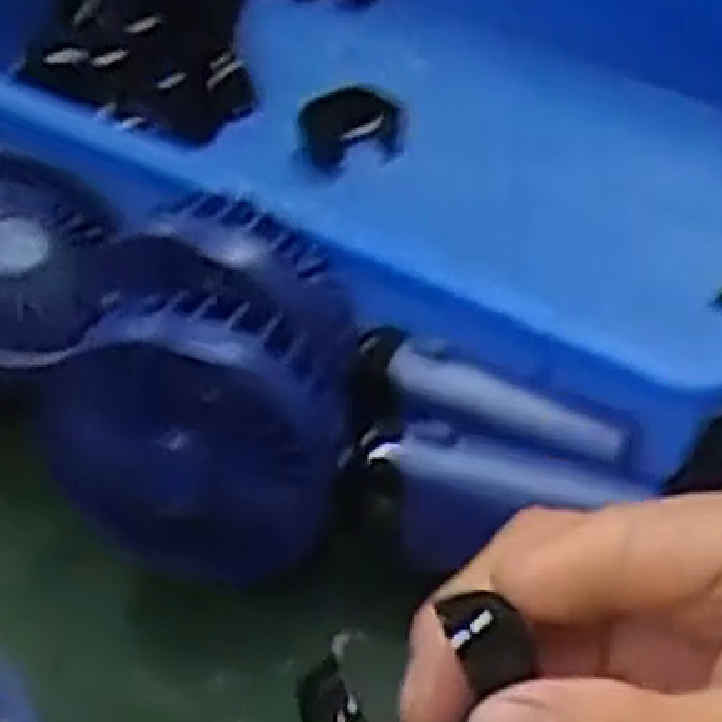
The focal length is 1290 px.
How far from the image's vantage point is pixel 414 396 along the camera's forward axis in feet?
1.324

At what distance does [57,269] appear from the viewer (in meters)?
0.464

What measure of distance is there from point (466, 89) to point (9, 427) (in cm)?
24.4

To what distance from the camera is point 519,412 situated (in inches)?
15.77

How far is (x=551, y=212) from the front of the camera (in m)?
0.536

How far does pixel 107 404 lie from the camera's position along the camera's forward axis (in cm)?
38.4

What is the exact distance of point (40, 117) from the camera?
0.480m

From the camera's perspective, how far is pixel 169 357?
1.208 ft

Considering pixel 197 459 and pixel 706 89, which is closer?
pixel 197 459

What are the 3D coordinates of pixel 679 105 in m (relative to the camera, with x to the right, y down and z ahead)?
(0.143, -0.113, 0.579)

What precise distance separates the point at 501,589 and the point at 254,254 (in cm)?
19.2

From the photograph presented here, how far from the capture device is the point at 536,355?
402 mm

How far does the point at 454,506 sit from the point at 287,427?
0.181 feet

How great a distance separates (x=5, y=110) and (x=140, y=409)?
15.6cm

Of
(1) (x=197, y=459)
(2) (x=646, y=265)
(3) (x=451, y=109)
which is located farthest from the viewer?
(3) (x=451, y=109)

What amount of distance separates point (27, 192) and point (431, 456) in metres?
0.196

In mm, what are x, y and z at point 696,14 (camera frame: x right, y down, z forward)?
(146, -149, 565)

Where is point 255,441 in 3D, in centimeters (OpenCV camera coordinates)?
(-3.0, 2.4, 37.8)

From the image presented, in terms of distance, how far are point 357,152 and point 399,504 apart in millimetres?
209

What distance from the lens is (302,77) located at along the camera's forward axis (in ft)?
1.889

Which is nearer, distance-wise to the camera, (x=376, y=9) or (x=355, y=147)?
(x=355, y=147)

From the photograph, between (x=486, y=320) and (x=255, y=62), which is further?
(x=255, y=62)

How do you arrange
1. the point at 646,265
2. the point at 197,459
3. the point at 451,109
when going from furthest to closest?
1. the point at 451,109
2. the point at 646,265
3. the point at 197,459
